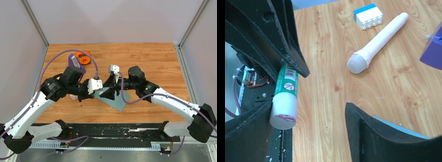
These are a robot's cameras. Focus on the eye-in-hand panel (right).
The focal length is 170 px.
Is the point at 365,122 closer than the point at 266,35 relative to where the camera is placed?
Yes

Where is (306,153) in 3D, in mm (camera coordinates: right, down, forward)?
(-58, 156, 366)

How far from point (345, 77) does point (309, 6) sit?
330 millimetres

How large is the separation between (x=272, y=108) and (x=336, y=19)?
492 mm

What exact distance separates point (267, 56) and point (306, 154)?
0.286 meters

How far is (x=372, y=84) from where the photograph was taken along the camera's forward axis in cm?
43.2

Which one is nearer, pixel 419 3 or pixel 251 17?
pixel 251 17

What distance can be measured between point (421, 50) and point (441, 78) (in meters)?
0.087

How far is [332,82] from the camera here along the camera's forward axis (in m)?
0.449

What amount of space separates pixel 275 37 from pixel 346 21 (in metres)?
0.465

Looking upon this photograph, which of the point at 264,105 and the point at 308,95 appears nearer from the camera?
the point at 264,105

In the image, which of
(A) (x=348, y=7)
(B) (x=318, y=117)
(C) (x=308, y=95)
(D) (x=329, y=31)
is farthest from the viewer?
(A) (x=348, y=7)

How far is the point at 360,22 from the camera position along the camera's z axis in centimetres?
51.2

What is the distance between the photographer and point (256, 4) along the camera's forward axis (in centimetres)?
9.9

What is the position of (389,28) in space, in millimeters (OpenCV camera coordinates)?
(146, -139, 478)

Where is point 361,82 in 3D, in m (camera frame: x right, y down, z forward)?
(0.067, 0.004, 0.439)

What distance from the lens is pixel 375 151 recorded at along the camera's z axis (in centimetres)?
7.5

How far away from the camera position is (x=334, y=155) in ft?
1.176

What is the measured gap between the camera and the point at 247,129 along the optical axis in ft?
0.291

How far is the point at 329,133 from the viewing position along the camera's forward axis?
0.383 meters

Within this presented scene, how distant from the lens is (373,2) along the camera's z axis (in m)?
0.585

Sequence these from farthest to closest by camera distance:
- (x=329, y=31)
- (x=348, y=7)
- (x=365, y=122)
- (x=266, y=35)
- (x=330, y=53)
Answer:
(x=348, y=7) > (x=329, y=31) > (x=330, y=53) > (x=266, y=35) > (x=365, y=122)

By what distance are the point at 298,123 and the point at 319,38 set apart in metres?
0.268
